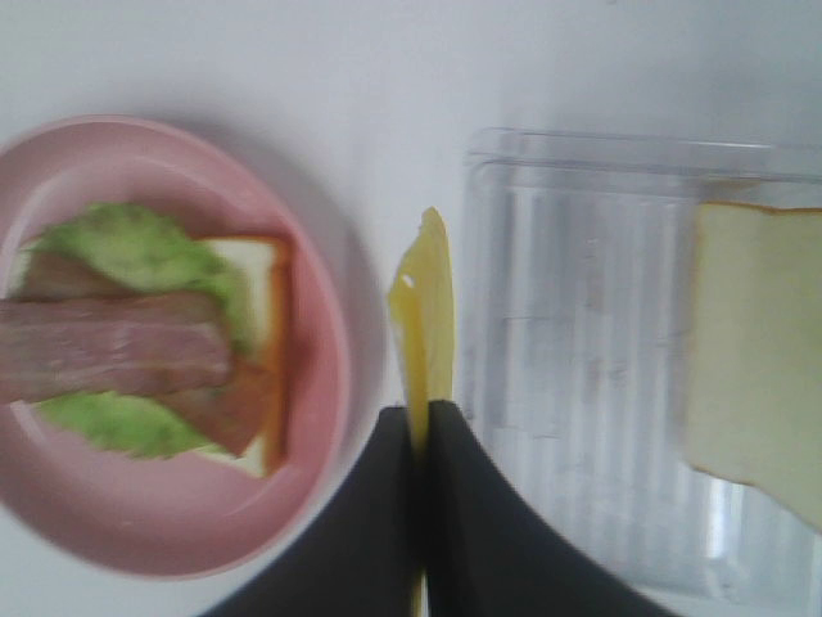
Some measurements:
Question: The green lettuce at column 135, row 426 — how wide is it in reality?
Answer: 0.026 meters or so.

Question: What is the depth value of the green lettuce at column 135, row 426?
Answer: 0.291 meters.

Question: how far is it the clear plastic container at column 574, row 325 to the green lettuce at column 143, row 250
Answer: Estimated: 0.191 meters.

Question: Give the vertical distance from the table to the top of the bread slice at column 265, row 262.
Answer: Its top is 0.029 meters up.

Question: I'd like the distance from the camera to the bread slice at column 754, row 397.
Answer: I'd say 0.231 meters.

